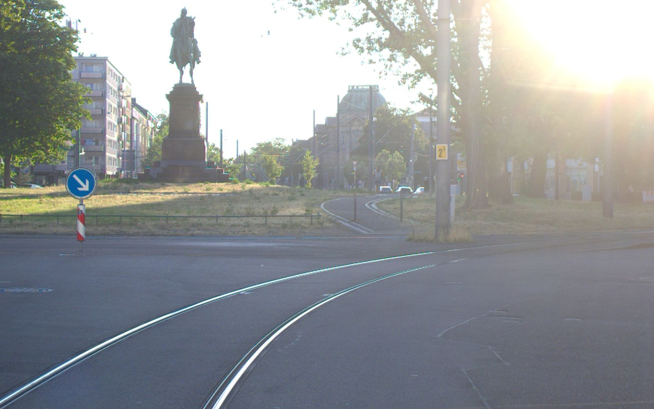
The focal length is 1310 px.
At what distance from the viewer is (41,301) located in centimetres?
1601

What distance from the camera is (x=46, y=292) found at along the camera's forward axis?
673 inches

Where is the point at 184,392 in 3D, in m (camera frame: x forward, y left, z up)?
(9.67, 1.06, -1.38)

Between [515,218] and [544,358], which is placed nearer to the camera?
[544,358]

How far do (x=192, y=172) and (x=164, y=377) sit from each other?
218 ft

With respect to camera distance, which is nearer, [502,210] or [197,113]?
[502,210]

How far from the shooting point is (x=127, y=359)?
1127cm

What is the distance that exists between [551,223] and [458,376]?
34546 millimetres

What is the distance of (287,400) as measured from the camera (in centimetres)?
928

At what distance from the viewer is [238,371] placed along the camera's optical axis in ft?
35.1

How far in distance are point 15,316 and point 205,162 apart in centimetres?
6381

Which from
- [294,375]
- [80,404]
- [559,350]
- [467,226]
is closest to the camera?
[80,404]

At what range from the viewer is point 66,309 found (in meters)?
15.2

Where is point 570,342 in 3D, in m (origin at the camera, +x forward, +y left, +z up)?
(13.19, -2.45, -1.38)

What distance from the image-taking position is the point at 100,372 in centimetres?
1044

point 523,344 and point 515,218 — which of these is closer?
point 523,344

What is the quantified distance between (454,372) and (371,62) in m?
46.0

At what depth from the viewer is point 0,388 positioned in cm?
960

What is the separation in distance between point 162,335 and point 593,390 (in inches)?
189

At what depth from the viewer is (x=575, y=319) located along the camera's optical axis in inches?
614

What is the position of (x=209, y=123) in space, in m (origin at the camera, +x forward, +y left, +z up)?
(78.54, 7.09, 4.85)

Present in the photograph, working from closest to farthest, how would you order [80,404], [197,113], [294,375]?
1. [80,404]
2. [294,375]
3. [197,113]

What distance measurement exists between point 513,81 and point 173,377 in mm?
44461
